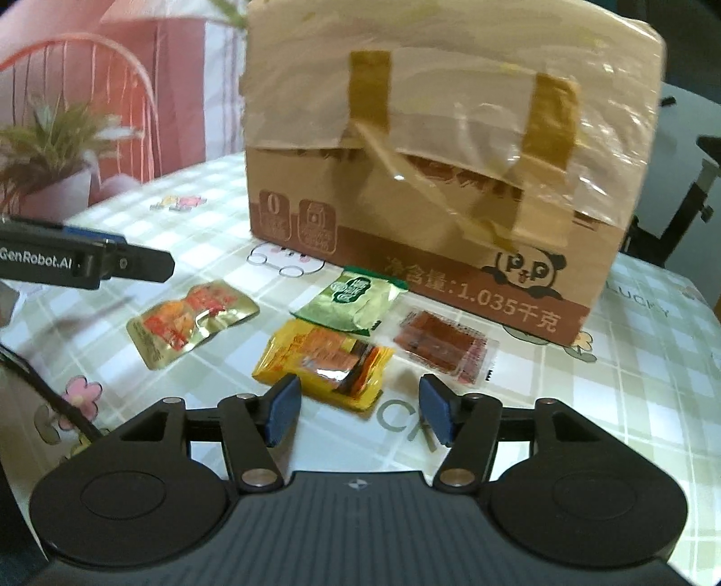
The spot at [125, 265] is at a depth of 14 cm.
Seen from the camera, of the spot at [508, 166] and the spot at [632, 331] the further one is the spot at [632, 331].
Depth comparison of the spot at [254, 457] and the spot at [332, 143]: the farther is the spot at [332, 143].
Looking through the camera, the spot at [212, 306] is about 21 cm away.
